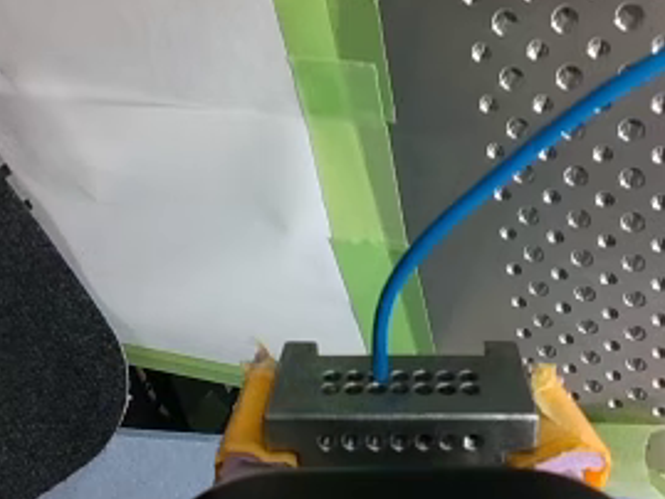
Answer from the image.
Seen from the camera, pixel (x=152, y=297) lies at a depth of 0.483 m.
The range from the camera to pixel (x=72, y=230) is 0.496 m.
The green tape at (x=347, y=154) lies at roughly 0.320 m from the camera.
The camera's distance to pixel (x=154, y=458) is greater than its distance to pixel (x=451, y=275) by 0.164 m.
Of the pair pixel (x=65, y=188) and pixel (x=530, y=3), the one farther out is pixel (x=65, y=188).
